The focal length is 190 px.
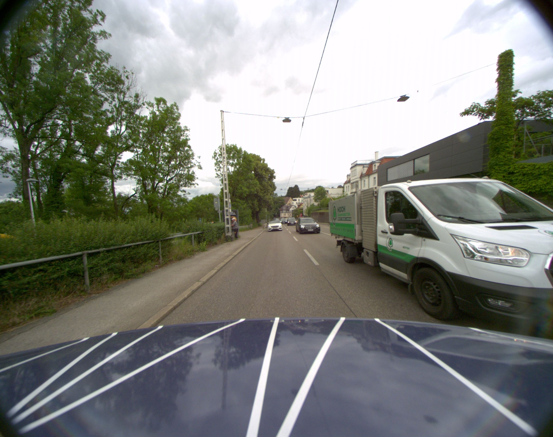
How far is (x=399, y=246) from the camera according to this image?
3.49m

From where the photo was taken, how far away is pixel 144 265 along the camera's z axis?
5.90 meters

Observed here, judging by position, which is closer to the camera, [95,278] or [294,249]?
[95,278]

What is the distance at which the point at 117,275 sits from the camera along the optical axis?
193 inches

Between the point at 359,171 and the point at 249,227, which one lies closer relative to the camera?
the point at 249,227

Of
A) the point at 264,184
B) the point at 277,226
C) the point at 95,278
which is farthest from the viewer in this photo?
the point at 264,184

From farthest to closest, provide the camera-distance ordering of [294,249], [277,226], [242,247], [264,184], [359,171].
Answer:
[359,171] → [264,184] → [277,226] → [242,247] → [294,249]

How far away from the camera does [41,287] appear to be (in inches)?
132

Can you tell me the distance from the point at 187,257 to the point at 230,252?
2111 mm

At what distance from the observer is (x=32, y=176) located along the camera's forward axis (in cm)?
1751

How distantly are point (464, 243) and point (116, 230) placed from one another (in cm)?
709

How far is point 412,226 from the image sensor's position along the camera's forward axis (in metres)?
3.66

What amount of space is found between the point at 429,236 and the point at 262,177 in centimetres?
3900

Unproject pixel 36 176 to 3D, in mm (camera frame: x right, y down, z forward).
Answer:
(-21624, -3960, 17402)

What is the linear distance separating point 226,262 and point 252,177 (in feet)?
101

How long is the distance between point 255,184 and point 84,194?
21460 millimetres

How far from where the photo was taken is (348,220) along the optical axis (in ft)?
19.8

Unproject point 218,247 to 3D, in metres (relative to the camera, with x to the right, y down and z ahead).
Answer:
(-3.49, 1.59, 11.51)

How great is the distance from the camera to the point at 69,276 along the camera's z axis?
377 centimetres

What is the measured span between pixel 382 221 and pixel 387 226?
18 cm

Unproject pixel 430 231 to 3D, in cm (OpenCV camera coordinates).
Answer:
(268, 19, 340)

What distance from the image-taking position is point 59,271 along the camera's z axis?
3636 mm

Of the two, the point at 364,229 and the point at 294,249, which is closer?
the point at 364,229
